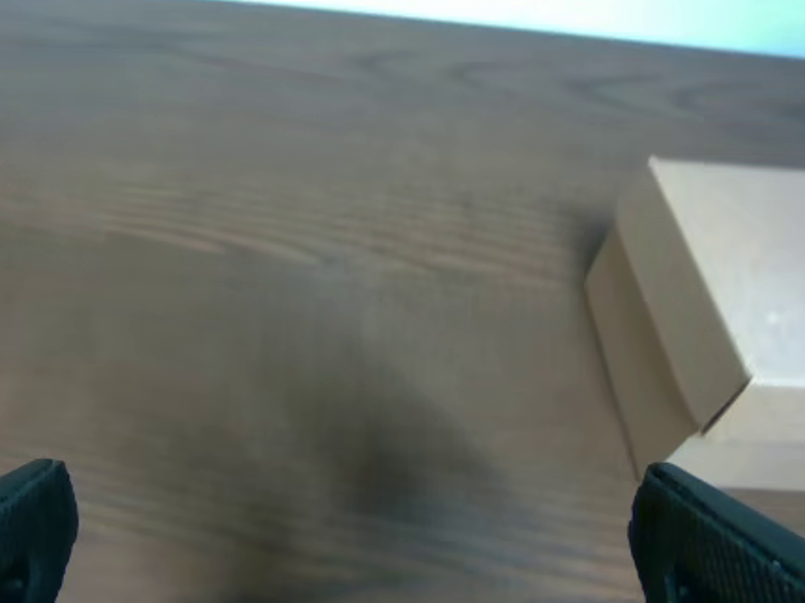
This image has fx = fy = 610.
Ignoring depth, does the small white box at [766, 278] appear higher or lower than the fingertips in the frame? higher
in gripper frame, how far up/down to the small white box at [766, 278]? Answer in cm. 4.0 cm down
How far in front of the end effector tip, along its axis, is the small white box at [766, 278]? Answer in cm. 16.0 cm
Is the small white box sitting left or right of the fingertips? right
